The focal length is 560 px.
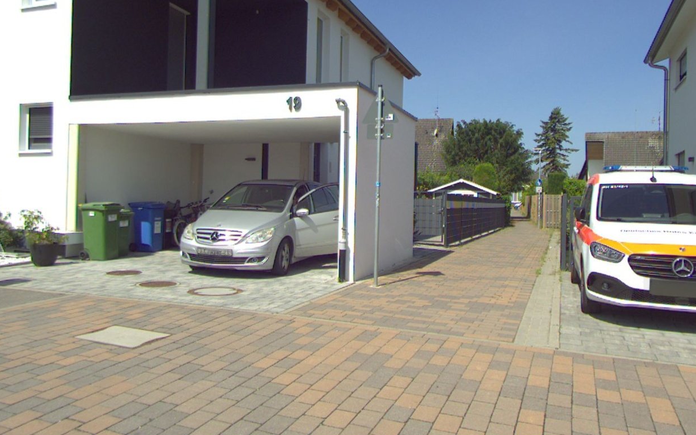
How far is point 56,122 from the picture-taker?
422 inches

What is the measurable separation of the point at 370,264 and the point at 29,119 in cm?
785

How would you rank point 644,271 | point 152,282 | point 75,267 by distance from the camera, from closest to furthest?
1. point 644,271
2. point 152,282
3. point 75,267

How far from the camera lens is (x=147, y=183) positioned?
13110mm

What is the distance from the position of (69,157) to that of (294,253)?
490 cm

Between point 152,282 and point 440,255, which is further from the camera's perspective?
point 440,255

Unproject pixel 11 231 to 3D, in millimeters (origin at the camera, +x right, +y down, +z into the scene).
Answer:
(-6804, 274, 11103)

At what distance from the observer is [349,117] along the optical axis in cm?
876

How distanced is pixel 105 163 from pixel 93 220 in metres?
1.80

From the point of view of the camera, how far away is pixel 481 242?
665 inches

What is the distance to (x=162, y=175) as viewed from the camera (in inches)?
537

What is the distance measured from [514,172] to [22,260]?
113 feet

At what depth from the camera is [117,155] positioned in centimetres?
1213

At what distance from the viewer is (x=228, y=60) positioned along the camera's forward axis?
46.6 ft

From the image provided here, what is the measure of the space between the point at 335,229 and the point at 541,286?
3351 mm

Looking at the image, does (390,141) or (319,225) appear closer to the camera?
(319,225)

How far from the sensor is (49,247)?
9729 mm

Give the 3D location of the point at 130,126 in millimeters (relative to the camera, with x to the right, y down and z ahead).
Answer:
(-4653, -1864, 11692)

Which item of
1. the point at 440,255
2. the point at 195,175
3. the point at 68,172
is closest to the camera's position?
the point at 68,172

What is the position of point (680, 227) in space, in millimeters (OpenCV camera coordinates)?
(3642, 95, 6193)

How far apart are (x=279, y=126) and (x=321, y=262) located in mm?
2758

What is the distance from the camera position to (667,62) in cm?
1657
